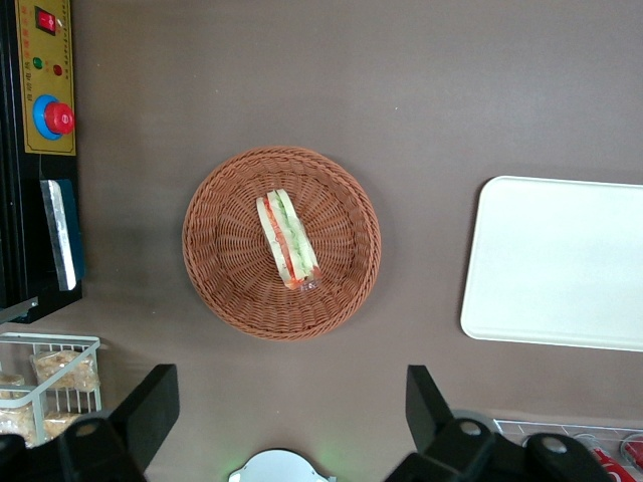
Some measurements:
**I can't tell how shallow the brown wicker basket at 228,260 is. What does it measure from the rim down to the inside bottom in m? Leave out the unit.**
0.043

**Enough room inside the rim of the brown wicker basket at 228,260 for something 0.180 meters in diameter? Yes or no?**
yes

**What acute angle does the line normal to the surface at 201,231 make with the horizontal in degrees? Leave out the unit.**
35

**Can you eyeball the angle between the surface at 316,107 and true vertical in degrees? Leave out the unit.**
90

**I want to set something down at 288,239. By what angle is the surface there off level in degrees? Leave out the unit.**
43

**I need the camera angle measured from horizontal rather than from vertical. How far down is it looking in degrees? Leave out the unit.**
77

